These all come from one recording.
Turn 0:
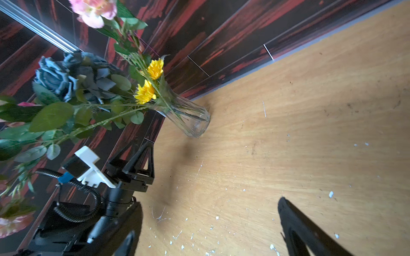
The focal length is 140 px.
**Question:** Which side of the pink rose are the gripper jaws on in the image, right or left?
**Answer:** right

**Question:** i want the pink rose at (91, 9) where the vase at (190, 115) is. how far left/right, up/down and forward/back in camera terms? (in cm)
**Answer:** 12.9cm to the right, 14.1cm down, 22.7cm forward

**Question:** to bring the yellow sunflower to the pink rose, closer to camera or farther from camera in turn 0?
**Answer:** closer

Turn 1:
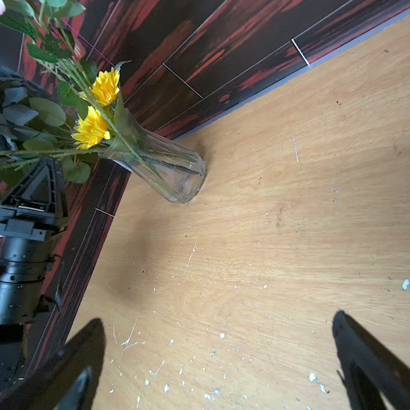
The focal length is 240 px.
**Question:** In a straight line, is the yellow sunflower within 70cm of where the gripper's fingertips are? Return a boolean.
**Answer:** true

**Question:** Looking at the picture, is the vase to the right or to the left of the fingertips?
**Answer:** left

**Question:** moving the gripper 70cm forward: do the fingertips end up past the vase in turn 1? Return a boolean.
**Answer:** true

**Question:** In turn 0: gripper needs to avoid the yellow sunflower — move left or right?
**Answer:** right

